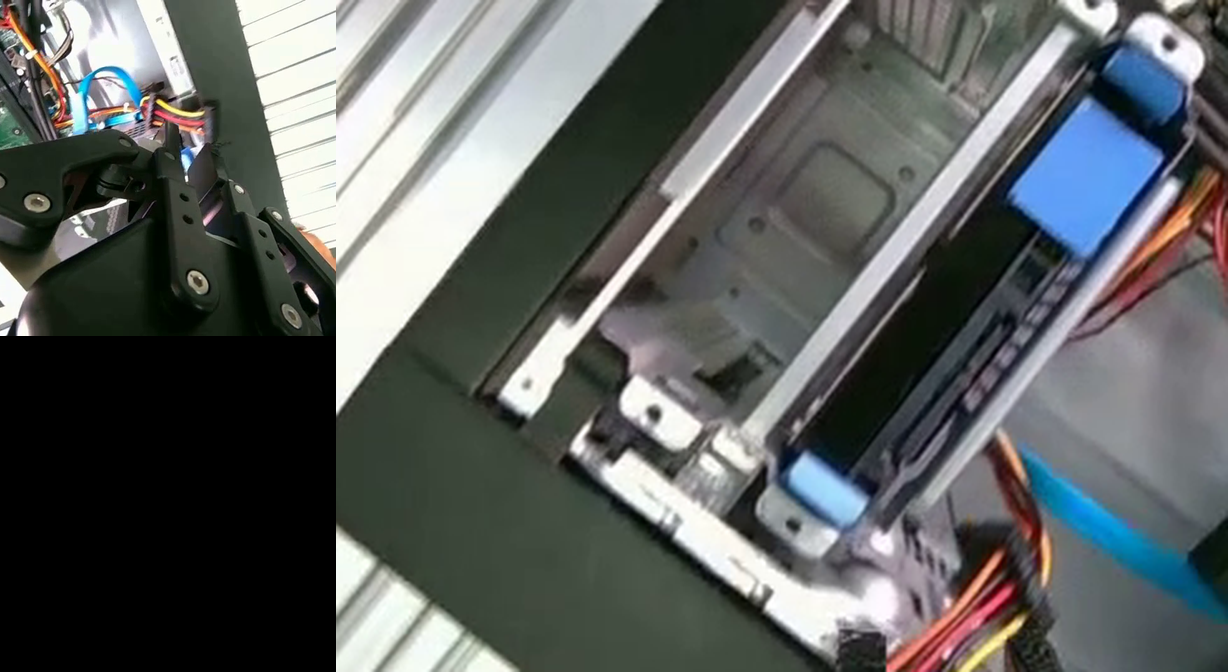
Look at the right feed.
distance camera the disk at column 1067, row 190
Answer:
196 millimetres
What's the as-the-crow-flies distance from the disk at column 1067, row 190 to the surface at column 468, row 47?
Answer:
252 millimetres
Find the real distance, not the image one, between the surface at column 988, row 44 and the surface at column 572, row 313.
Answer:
134 millimetres
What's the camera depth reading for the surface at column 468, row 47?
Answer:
365 millimetres
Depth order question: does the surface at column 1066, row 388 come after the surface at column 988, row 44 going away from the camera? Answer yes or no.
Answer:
Yes
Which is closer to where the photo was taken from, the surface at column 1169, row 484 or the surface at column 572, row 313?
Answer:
The surface at column 572, row 313
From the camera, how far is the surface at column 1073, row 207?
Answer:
196 millimetres
